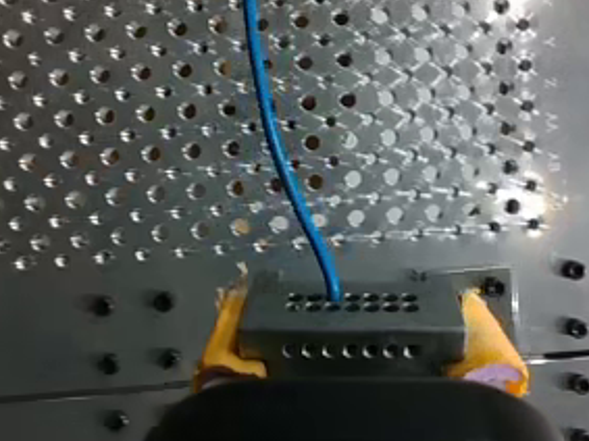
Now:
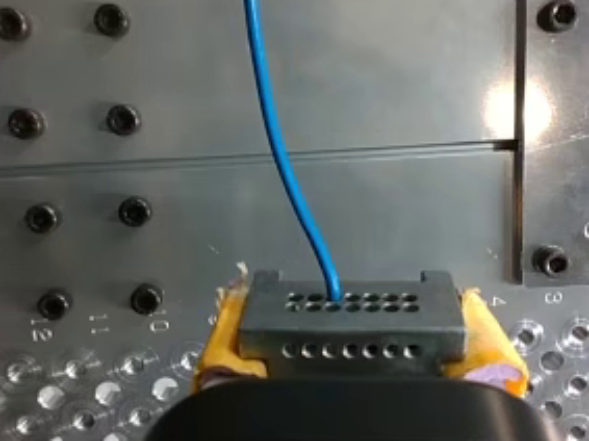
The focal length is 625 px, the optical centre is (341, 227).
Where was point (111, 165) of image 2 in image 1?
[159, 386]
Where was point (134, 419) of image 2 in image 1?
out of view
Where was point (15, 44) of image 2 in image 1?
[103, 315]
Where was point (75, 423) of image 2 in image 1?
out of view
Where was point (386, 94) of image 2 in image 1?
hidden
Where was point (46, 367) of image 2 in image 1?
out of view
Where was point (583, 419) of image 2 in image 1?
out of view
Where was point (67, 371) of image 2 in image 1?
out of view
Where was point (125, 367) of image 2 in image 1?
out of view
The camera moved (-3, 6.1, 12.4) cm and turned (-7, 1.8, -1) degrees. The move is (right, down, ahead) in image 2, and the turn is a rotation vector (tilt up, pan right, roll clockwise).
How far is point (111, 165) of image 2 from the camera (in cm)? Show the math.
In image 1: (159, 386)
Lens distortion: small
With the camera's turn undone = (159, 386) rotated by (7, -1.8, 1) degrees = (140, 305)
Disparity in y = 305 - 165 = 140 px
Pixels from centre = 305 - 227 = 78 px
Depth = (focal length * move down - pixels from centre * move ahead) / disparity = (625 * 6.1 - 78 * 12.4) / 140 = (3812.5 - 967.2) / 140 = 2845.3 / 140 = 20.3 cm
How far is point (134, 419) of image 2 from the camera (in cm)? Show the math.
In image 1: out of view, so can't triangulate
Depth ~ 22.6 cm
